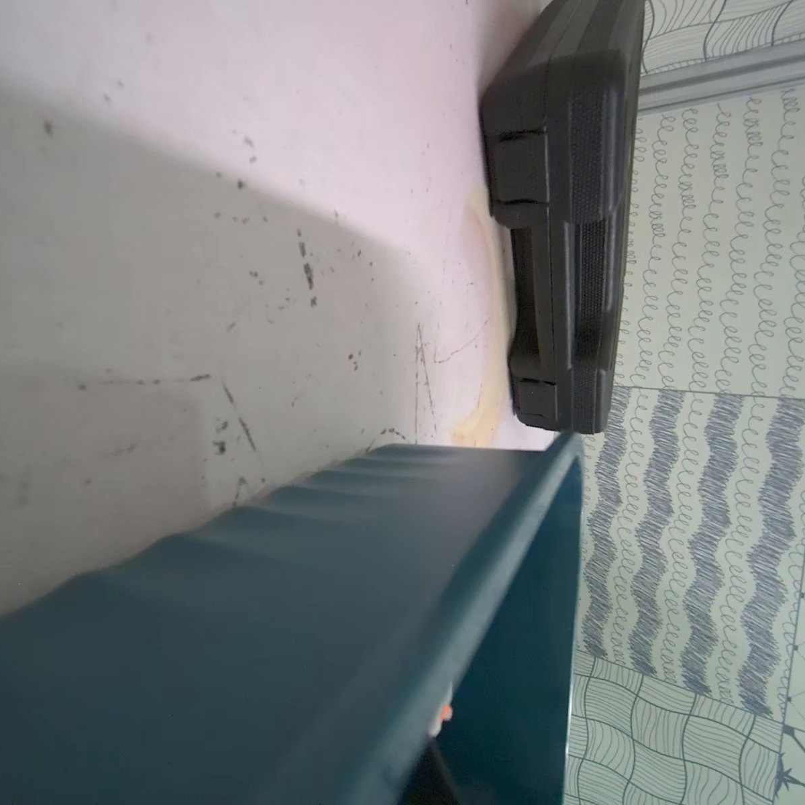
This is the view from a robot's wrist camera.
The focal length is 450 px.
How much up-down offset separates the black case at 575,208 from the TCP's approach line in the tool frame?
1) down: 0.062 m
2) up: 0.062 m
2
Estimate the left/right move needed to align the gripper with the black case at 575,208.
1) left: 0.117 m
2) right: 0.117 m
2
Would the black case at 575,208 remain out ahead of the end effector after it moves 0.12 m forward?
1) Yes
2) No
1
